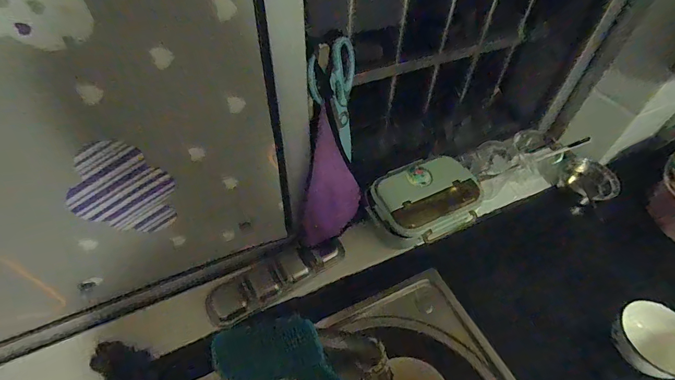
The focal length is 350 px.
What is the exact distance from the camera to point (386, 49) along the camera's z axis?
706mm

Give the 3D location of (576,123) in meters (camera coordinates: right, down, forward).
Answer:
(0.585, -0.162, 0.864)

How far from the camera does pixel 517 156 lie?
0.782 metres

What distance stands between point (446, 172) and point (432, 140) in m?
0.135

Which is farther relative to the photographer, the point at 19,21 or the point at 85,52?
the point at 85,52

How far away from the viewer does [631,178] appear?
97.1 cm

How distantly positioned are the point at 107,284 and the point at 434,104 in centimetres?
74.2

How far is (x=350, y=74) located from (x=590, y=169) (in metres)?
0.677

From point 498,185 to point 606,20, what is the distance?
1.279 feet

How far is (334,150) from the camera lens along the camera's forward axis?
526mm

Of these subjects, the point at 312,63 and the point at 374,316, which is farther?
the point at 374,316

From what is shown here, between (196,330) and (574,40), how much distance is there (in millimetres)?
1089

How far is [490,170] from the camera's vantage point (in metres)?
0.795

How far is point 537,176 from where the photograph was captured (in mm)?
844

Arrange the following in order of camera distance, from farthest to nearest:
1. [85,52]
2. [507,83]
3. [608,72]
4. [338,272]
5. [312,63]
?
1. [507,83]
2. [608,72]
3. [338,272]
4. [312,63]
5. [85,52]

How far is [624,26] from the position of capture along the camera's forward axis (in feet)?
2.332

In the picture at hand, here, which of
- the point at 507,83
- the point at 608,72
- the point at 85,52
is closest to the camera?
the point at 85,52

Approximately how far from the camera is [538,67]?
34.29 inches

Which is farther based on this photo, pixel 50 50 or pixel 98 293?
pixel 98 293

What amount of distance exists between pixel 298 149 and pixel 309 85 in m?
0.110

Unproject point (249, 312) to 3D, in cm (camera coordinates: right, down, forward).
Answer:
(-15.1, 21.1, 60.8)

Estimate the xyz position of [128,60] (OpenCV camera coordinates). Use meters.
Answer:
(-0.207, -0.128, 0.349)

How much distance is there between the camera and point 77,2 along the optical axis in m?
0.297
